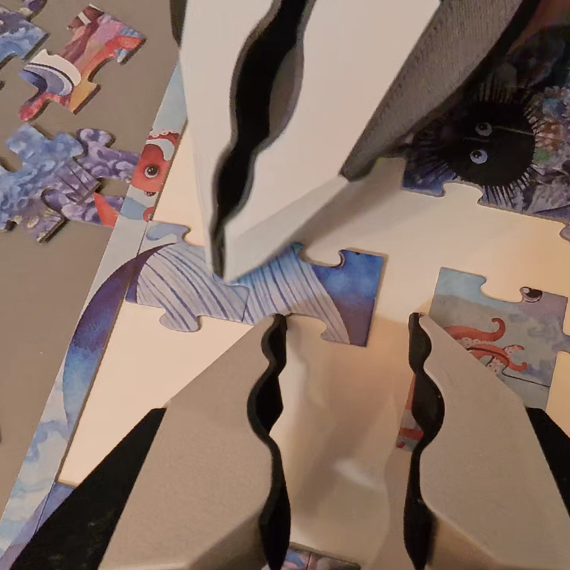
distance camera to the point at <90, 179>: 7.8 in
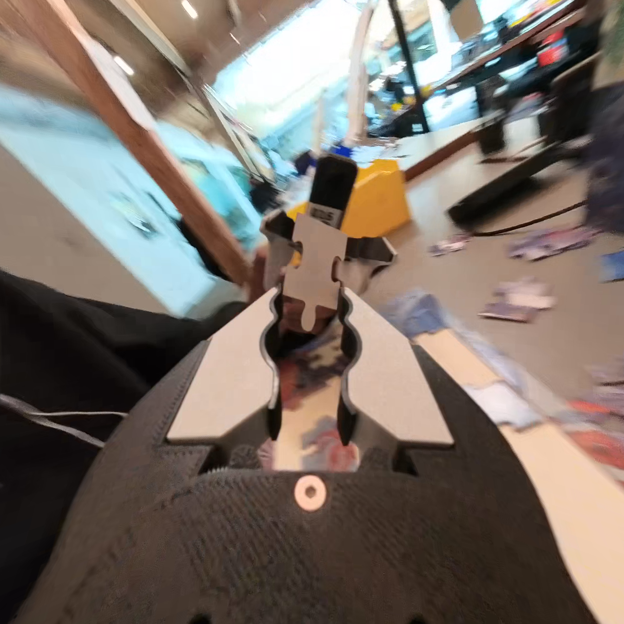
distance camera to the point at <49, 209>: 124.3 in
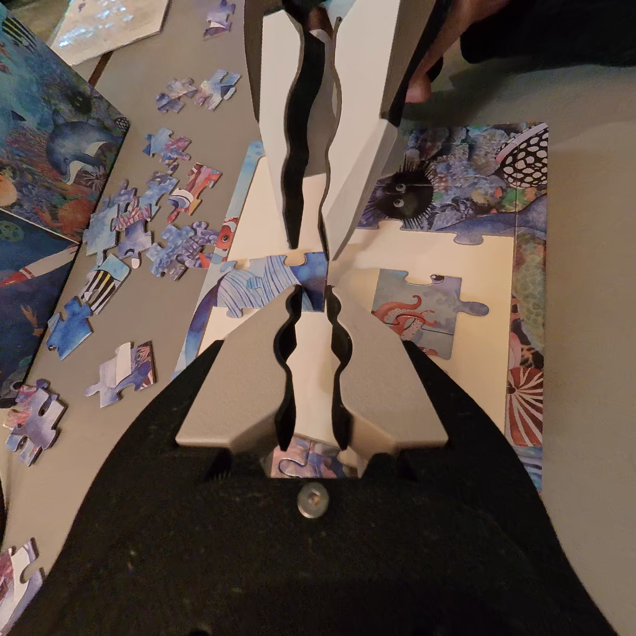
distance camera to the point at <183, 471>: 2.3 in
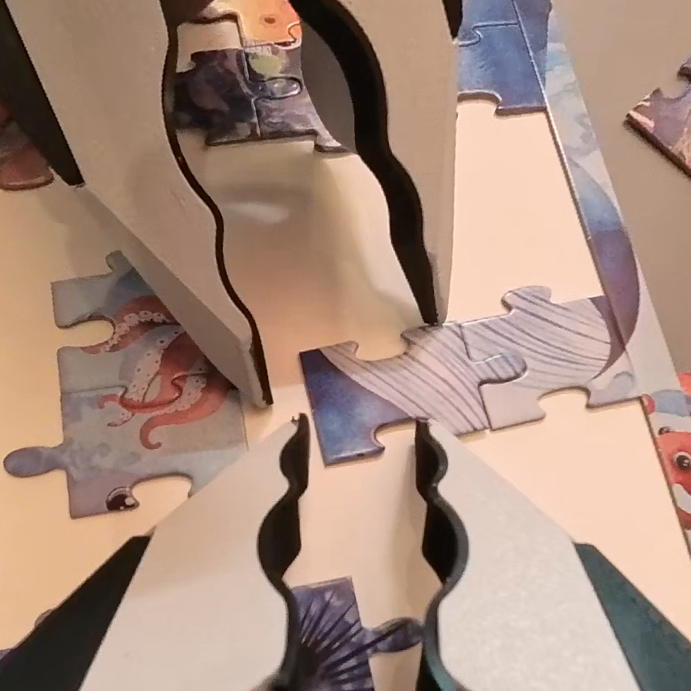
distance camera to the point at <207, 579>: 3.1 in
